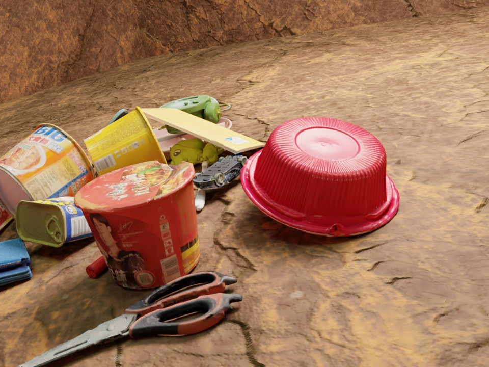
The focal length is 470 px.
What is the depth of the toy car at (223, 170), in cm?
72.1
